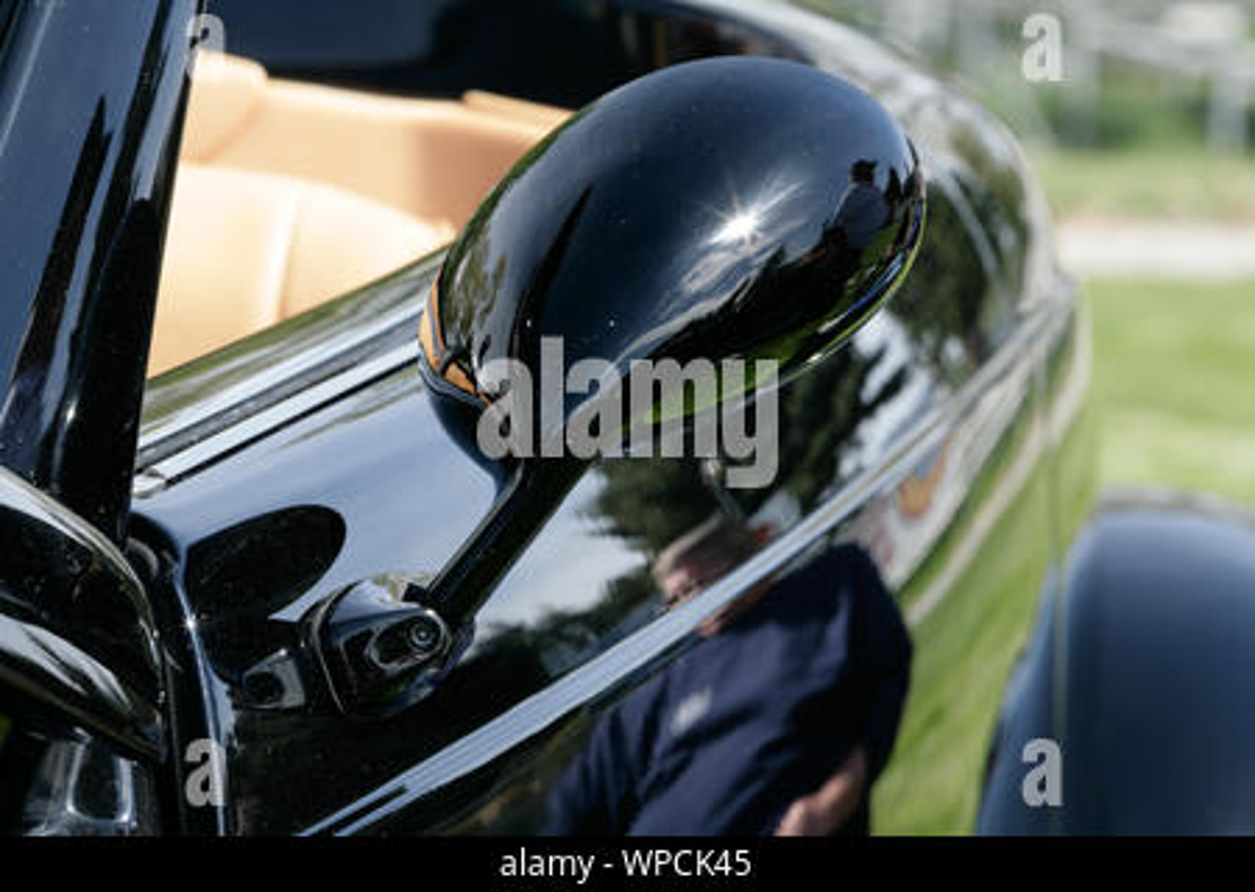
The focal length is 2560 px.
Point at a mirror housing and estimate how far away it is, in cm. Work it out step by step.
Pixel: (634, 285)
Edges: (322, 636), (840, 85)
Apparent size = sqrt((840 - 322)^2 + (636 - 85)^2) = 756 px
Physical size: about 24.0 cm
Depth = focal length * physical size / apparent size = 2560 * 24.0 / 756 = 81.3 cm
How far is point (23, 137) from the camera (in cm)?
80.6
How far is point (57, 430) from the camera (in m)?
0.795
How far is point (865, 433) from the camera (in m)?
1.035
